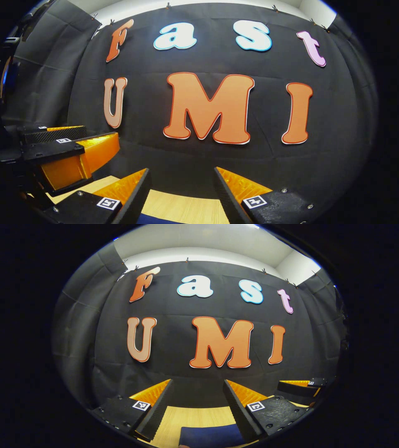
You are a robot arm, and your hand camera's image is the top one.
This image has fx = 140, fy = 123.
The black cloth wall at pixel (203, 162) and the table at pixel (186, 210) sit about 0.320 m from each other.
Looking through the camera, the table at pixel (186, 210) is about 0.497 m away.
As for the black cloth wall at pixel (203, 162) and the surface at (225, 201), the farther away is the black cloth wall at pixel (203, 162).
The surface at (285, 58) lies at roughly 0.483 m from the camera.
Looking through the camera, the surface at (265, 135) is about 0.506 m away.
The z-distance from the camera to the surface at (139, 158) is 0.598 m.
